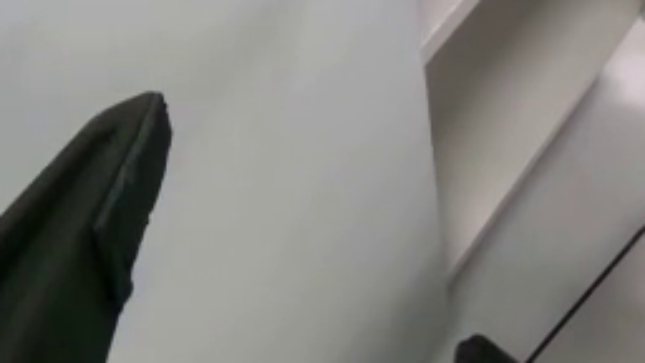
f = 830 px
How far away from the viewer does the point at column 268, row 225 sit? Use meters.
0.318
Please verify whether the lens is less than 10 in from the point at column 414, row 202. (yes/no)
No
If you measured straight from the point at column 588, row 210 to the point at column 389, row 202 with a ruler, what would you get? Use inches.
18.3
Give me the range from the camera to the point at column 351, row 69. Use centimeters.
31.2
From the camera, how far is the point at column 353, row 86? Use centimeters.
32.1
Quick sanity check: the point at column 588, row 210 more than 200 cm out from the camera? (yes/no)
No
